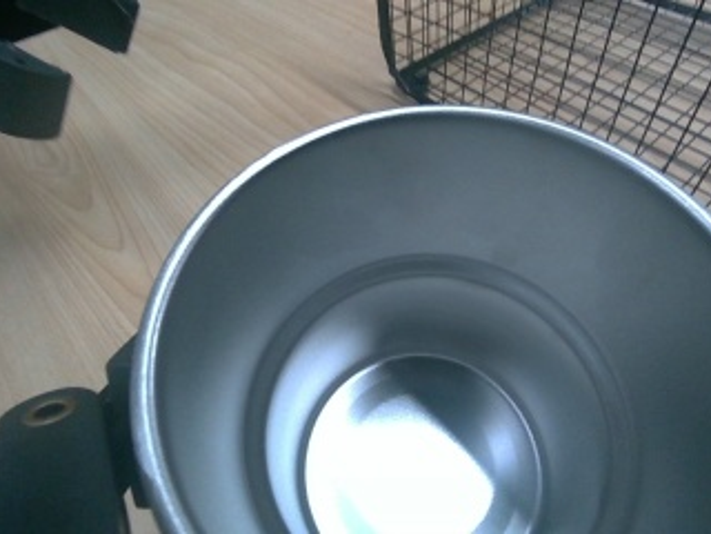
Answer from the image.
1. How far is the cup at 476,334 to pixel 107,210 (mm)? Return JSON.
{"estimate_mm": 213}
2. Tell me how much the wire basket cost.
Can't tell from the photo.
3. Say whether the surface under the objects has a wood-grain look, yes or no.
Yes, it has a wood grain.
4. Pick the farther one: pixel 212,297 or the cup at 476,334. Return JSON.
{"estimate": "cup at 476,334"}
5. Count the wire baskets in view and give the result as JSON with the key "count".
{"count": 1}
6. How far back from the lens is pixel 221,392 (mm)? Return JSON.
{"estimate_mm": 81}
